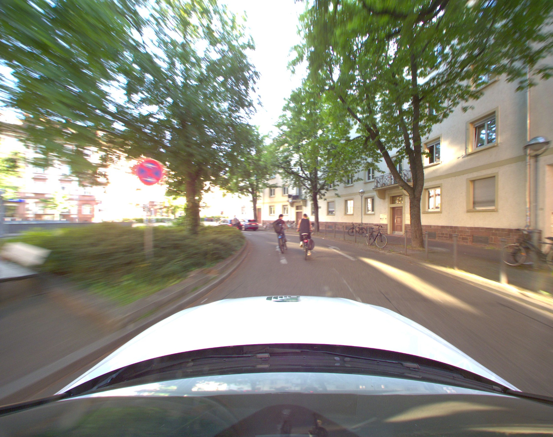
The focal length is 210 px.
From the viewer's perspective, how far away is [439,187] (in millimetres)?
12997

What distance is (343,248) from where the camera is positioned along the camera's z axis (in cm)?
1083

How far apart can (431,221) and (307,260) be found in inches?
413

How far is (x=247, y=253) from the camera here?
9115 mm

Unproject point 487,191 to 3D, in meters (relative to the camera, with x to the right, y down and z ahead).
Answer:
(10.18, -1.27, 10.16)

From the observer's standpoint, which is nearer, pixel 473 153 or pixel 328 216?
pixel 473 153

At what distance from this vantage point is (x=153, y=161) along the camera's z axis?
14.8 feet

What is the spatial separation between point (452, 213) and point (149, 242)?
1481 cm

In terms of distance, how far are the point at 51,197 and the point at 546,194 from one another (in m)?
61.2

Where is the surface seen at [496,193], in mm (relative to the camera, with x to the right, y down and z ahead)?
(10026, -1104, 9577)

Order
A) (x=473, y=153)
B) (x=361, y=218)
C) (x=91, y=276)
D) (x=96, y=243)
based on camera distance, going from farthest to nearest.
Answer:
(x=361, y=218) > (x=473, y=153) > (x=96, y=243) > (x=91, y=276)

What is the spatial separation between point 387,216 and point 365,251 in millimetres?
9329

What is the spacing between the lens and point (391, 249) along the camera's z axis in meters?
9.54

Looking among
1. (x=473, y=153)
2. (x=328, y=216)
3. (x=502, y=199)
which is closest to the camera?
(x=502, y=199)

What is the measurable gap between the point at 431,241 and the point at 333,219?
1253 centimetres

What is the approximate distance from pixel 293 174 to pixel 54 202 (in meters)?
42.6

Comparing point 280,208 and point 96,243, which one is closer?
point 96,243

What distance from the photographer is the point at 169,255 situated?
527 centimetres

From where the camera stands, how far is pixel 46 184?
3828cm

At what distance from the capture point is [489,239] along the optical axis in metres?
9.83

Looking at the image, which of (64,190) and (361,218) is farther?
(64,190)

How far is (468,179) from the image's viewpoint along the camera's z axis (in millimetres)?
10960

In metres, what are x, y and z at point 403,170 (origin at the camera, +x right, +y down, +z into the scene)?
(8.82, -3.29, 14.87)
